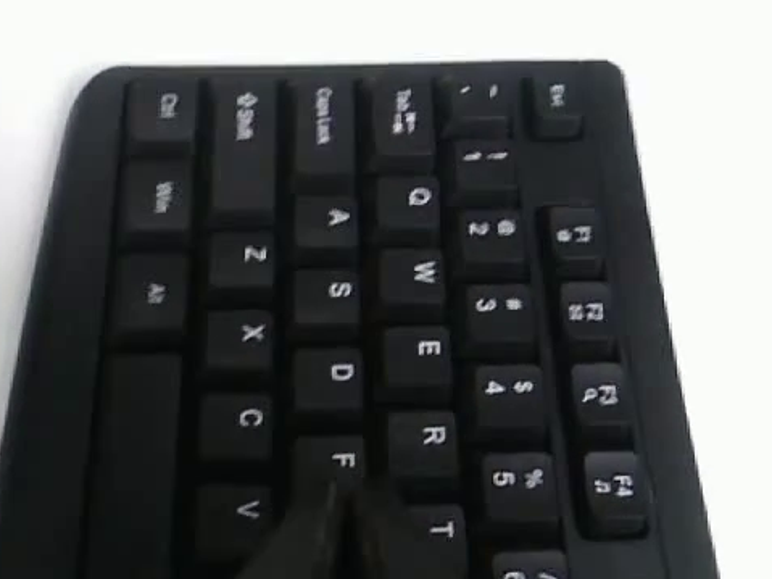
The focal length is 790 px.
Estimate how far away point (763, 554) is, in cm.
17.7
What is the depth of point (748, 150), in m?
0.216
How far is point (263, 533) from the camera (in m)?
0.156
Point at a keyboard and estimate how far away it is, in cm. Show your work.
Position in the image: (313, 278)
Edges: (6, 418), (683, 416)
Apparent size = √((683 − 6)² + (418 − 416)²) = 677 px
Physical size ≈ 14.4 cm
Distance = focal length × physical size / apparent size = 790 × 14.4 / 677 = 16.8 cm
